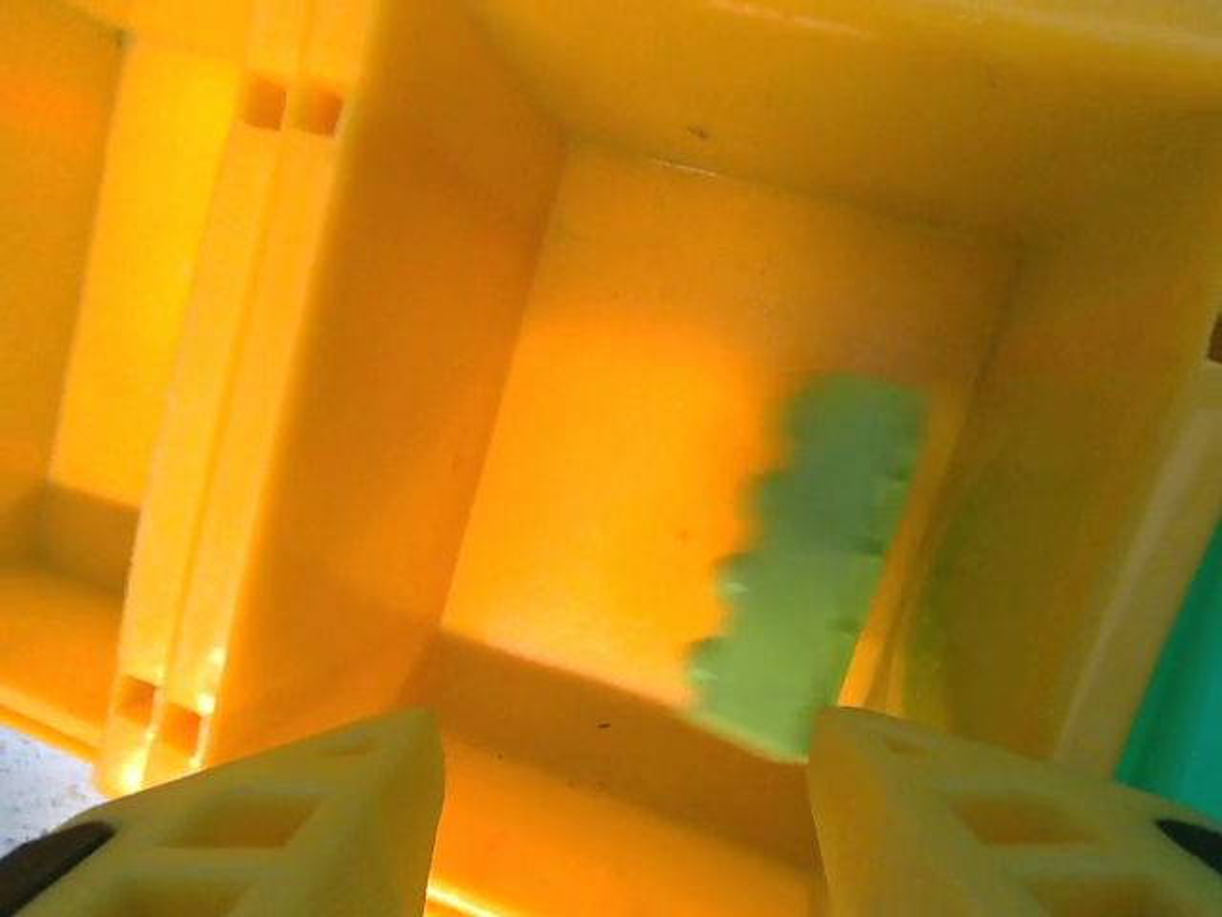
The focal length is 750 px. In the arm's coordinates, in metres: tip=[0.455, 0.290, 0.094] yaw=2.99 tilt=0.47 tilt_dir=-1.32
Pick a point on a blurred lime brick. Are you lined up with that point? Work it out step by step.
Blurred lime brick: pixel (812, 562)
Spot straight below the gripper: (689, 611)
Gap right in the picture ≈ 0.026 m
Gap up in the picture ≈ 0.012 m
Picture right, in the arm's axes = (cos(yaw), sin(yaw)) = (cos(2.99), sin(2.99)) = (-0.989, 0.151)
Picture up, in the arm's axes = (-sin(yaw), cos(yaw)) = (-0.151, -0.989)
Move = gap right × picture right + gap up × picture up = 0.026 × (-0.989, 0.151) + 0.012 × (-0.151, -0.989) = (-0.028, -0.008) m
Goal = tip + move = (0.455, 0.290) + (-0.028, -0.008) = (0.427, 0.282) m
Length of the move = √((-0.028)² + (-0.008)²) = 0.029 m
Lined up (within 0.02 m)? 0.029 ≥ 0.02, so no
